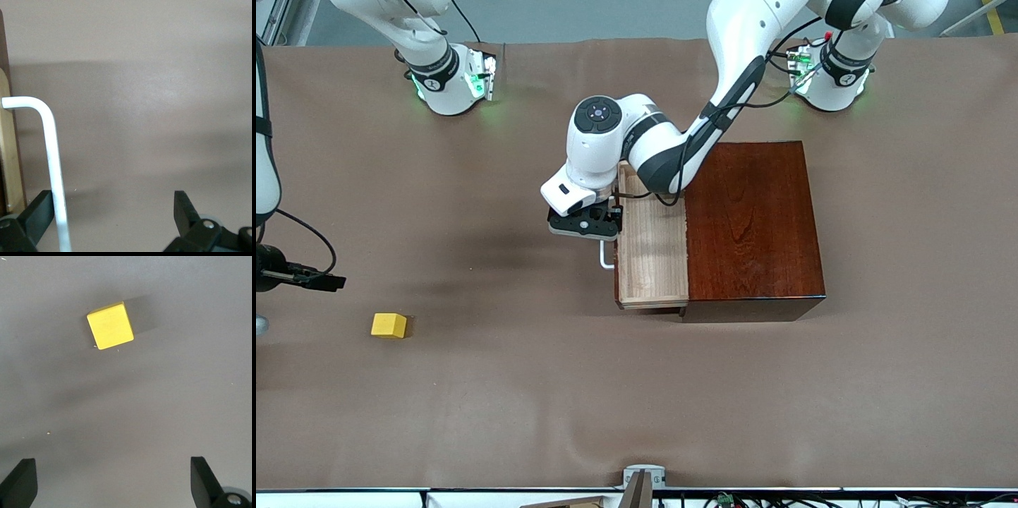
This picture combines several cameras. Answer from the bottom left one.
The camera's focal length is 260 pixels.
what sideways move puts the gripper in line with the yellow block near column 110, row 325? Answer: left: 1.5cm
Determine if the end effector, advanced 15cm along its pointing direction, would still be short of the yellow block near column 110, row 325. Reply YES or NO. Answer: YES
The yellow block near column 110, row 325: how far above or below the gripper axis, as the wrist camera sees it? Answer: up: 9.2cm
